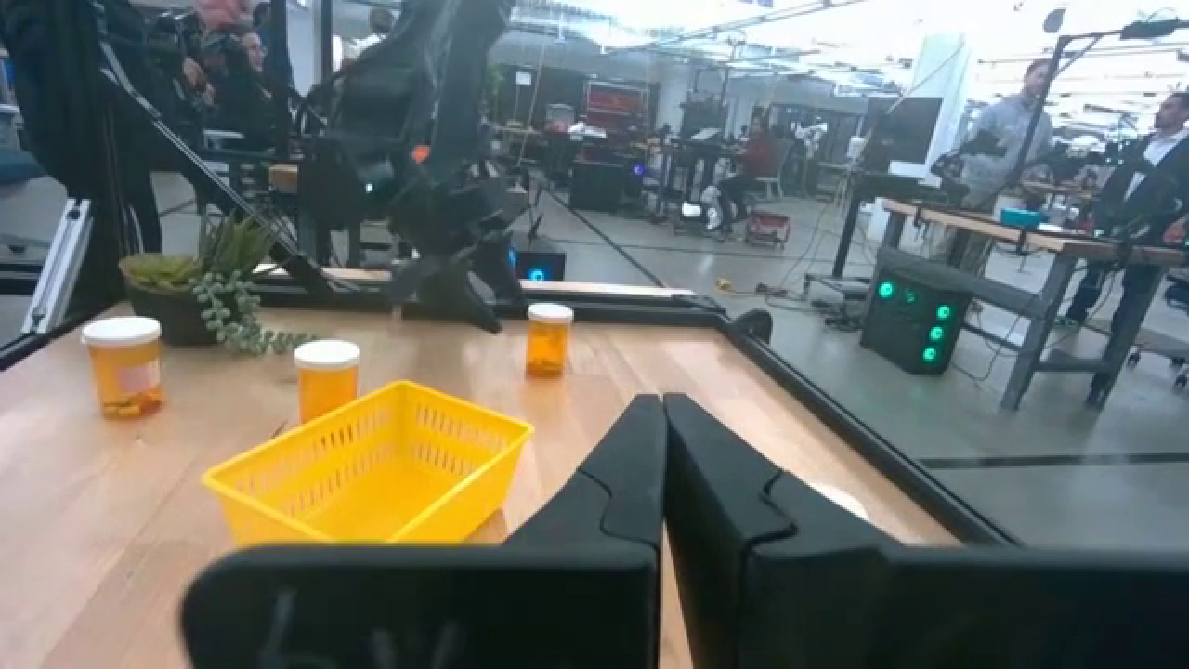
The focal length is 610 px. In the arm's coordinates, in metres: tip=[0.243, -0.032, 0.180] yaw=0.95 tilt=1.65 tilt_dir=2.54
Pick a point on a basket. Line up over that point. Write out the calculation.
Basket: at (391, 472)
Going straight down, the gripper lands: below the picture
Error right in the picture ~ -0.133 m
Error up in the picture ~ 0.268 m
Picture right, in the arm's axes = (cos(yaw), sin(yaw)) = (cos(0.95), sin(0.95)) = (0.582, 0.813)
Picture up, in the arm's axes = (-sin(yaw), cos(yaw)) = (-0.813, 0.582)
Move = error right * picture right + error up * picture up = -0.133 * (0.582, 0.813) + 0.268 * (-0.813, 0.582) = (-0.295, 0.048) m
Goal = tip + move = (0.243, -0.032) + (-0.295, 0.048) = (-0.052, 0.016) m
Length of the move = sqrt((-0.295)**2 + 0.048**2) = 0.299 m
Lined up before the move (within 0.02 m)? 0.299 >= 0.02, so no
